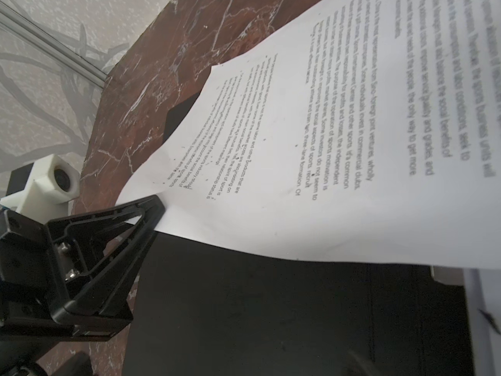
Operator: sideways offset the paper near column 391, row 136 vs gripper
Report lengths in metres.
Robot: 0.101 to the right
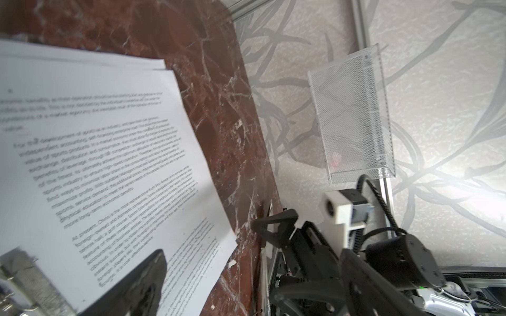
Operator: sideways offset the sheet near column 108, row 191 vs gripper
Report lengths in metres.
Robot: 0.133 to the left
